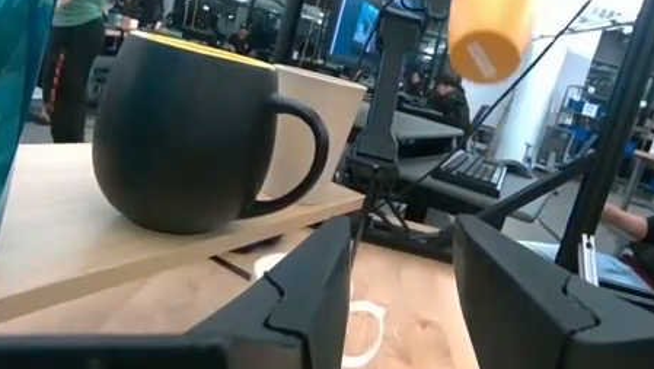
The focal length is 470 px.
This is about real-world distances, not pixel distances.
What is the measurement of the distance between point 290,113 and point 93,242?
0.125 m

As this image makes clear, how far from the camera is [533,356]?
0.221 ft

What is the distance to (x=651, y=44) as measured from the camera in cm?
67.3

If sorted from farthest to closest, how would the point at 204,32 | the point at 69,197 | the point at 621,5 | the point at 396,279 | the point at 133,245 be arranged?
the point at 204,32, the point at 621,5, the point at 396,279, the point at 69,197, the point at 133,245

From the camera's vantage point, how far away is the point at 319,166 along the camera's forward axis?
28.6 centimetres

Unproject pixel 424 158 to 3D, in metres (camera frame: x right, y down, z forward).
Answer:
(0.267, -0.072, 1.269)

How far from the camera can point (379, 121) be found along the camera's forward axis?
2.522 feet

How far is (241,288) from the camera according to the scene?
0.554 meters

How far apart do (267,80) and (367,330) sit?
0.347 metres

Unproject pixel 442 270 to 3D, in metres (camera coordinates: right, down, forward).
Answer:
(0.185, 0.137, 0.752)

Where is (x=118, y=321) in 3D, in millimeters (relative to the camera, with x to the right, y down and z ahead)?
(-186, 123, 444)

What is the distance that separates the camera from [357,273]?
2.176 feet

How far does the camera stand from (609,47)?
14.443 ft

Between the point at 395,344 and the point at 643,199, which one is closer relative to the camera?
the point at 395,344

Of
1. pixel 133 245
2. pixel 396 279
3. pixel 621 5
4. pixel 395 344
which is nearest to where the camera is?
pixel 133 245

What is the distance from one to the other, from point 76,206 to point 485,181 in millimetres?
957

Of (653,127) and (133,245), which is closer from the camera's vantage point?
(133,245)

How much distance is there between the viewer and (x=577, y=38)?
175.14 inches

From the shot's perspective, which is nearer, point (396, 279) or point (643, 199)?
point (396, 279)

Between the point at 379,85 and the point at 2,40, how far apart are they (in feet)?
2.110

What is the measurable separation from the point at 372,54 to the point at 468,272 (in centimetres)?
125.8

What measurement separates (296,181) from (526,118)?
465.5 cm

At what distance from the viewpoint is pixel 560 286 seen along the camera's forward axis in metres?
0.069
